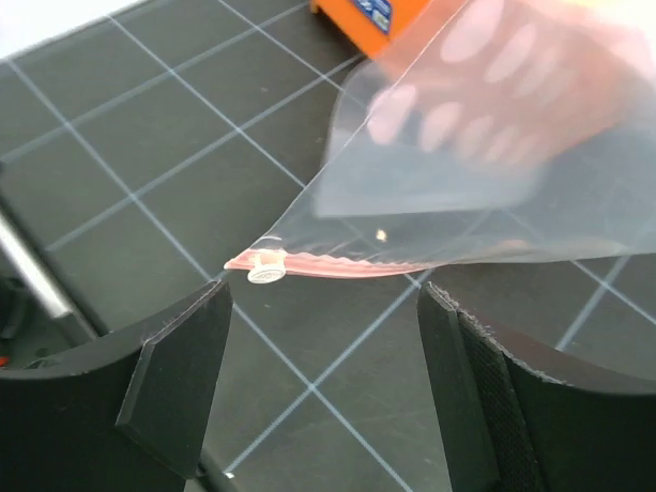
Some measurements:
How far does the camera sit from the surface at [402, 231]?
A. 198 millimetres B. 335 millimetres C. 955 millimetres D. 566 millimetres
B. 335 millimetres
Which sits further from the lens, the surface at [289, 373] or the surface at [226, 76]?
A. the surface at [289, 373] B. the surface at [226, 76]
B. the surface at [226, 76]
Let me check the distance from the surface at [402, 231] to the surface at [368, 45].
A. 183 millimetres B. 373 millimetres
A. 183 millimetres
camera to the surface at [368, 45] distance pls
A. 386 millimetres B. 730 millimetres
A. 386 millimetres
From the camera's point of view, is the surface at [180, 307] or the surface at [334, 470] farther away?
A. the surface at [334, 470] B. the surface at [180, 307]
A. the surface at [334, 470]
